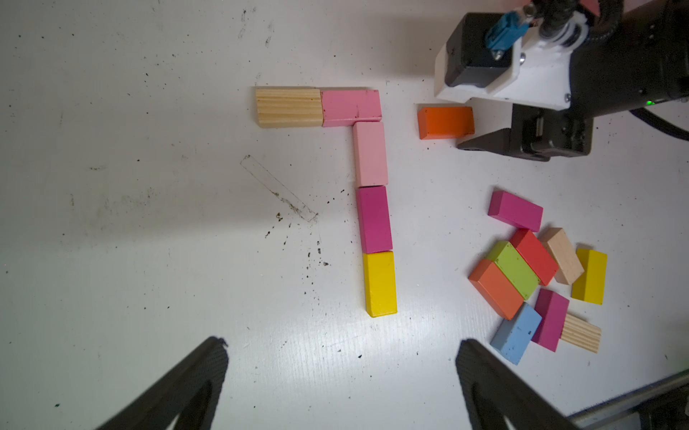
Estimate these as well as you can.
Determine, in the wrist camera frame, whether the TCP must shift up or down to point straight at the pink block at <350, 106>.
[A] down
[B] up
[B] up
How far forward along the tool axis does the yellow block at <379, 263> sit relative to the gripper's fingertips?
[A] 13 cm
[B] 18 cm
[A] 13 cm
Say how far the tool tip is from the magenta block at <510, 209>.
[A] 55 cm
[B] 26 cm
[B] 26 cm
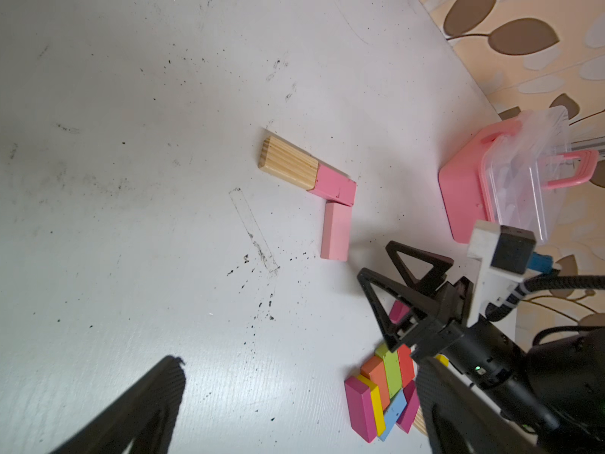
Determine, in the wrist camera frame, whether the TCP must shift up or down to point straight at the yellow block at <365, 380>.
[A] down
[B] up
[A] down
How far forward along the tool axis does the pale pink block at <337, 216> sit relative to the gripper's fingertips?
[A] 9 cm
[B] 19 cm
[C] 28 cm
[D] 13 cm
[B] 19 cm
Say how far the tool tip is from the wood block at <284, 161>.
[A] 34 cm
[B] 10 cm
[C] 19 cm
[C] 19 cm
